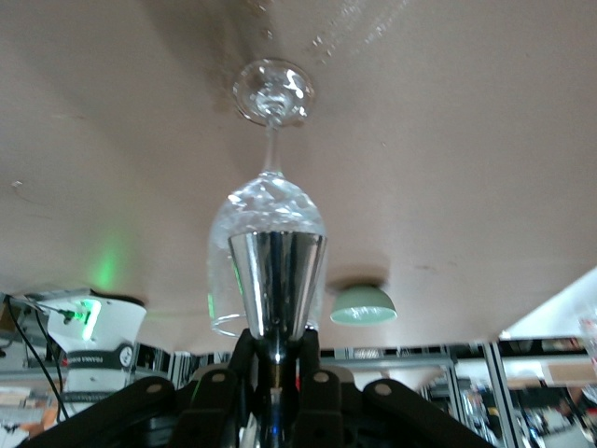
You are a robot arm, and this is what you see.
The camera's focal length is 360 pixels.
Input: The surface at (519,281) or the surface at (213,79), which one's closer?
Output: the surface at (213,79)
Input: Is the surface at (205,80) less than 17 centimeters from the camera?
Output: no
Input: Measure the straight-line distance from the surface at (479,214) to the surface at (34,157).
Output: about 53.3 centimeters
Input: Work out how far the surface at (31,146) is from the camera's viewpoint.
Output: about 35.7 centimeters
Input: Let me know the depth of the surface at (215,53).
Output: about 27.0 centimeters
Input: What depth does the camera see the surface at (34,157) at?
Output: about 37.2 centimeters
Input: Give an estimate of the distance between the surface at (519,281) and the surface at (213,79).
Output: about 70.6 centimeters
